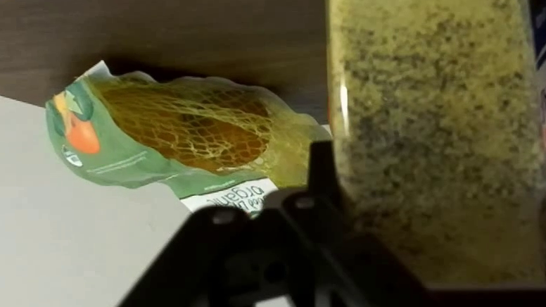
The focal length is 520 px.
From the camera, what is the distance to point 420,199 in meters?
0.130

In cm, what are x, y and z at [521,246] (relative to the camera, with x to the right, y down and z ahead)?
(6.2, 2.3, 12.5)

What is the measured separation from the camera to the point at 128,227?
63.7 centimetres

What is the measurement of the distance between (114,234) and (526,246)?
57.6 cm

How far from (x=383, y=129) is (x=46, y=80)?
24.2cm

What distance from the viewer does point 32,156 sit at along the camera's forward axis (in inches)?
26.82

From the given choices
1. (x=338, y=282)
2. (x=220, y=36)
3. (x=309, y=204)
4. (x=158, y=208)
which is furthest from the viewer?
(x=158, y=208)

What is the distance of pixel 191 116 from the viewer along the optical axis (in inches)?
11.63

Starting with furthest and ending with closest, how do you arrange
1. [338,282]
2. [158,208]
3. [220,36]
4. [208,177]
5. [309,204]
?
[158,208] → [208,177] → [220,36] → [309,204] → [338,282]

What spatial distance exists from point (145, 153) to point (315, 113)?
162 millimetres

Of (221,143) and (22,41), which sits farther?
(221,143)

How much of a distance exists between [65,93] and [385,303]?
261 mm

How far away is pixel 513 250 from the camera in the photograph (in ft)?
0.412

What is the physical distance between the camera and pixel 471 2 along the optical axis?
133 millimetres

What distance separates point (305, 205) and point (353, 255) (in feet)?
0.093

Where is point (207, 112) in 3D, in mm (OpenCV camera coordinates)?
(-36, -24, 298)

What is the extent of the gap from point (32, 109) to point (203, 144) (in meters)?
0.477

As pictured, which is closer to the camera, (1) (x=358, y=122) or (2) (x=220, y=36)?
(1) (x=358, y=122)

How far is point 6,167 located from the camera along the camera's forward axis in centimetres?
68.9

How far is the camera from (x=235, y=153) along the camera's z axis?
0.307m

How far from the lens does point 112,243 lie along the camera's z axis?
0.640 metres

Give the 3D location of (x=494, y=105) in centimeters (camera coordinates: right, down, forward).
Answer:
(5.8, -1.2, 12.9)

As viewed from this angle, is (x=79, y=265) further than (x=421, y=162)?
Yes
